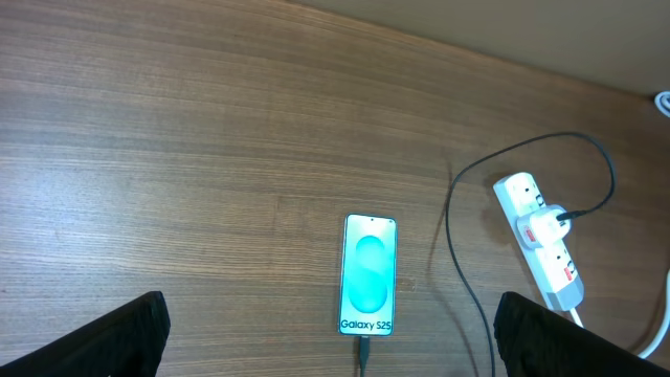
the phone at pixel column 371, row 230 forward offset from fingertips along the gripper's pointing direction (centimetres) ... 29.8
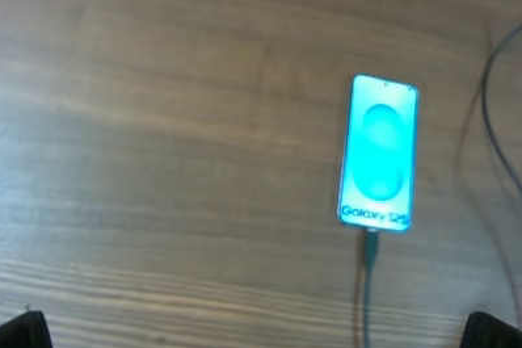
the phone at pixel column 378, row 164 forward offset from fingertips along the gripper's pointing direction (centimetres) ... 29.4
